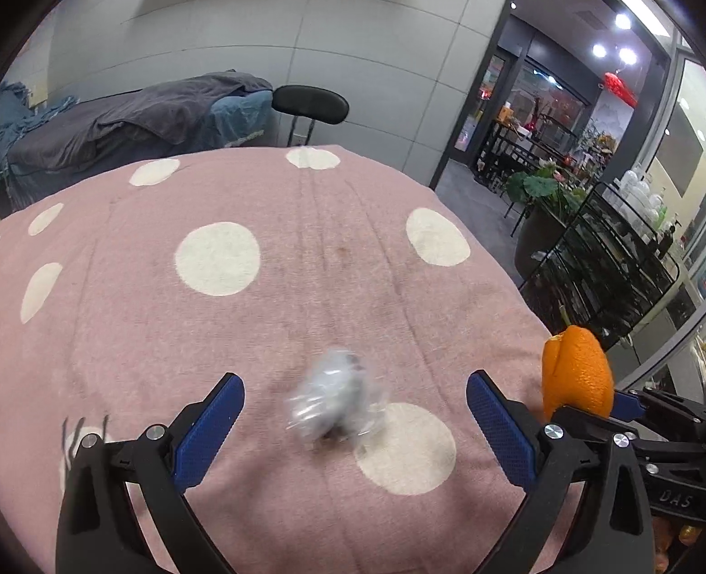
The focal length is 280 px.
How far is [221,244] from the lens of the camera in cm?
20.1

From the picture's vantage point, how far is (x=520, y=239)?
1945 millimetres

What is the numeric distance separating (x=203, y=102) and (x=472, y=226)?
230.7 centimetres

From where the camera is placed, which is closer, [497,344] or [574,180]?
[497,344]

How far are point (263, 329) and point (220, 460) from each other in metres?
0.09

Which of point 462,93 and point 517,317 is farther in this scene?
point 462,93

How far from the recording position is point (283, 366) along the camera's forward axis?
175mm

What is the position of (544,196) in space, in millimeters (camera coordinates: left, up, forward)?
(-1394, 674, 1600)

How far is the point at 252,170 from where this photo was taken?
0.28 metres

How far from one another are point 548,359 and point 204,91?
87.6 cm

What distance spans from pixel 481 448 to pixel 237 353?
172 mm

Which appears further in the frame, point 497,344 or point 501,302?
point 501,302

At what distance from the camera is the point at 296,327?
195mm

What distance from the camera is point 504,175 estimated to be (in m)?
3.35

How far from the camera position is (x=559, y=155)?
300.8 centimetres

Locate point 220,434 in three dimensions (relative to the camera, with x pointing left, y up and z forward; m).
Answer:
(0.049, -0.054, 0.084)

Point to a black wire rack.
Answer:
(618,264)

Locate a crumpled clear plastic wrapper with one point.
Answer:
[331,395]

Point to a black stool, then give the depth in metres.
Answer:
(310,105), 0.871 metres

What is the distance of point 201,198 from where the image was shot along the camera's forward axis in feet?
0.76

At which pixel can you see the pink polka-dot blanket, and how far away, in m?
[265, 273], 0.203 m
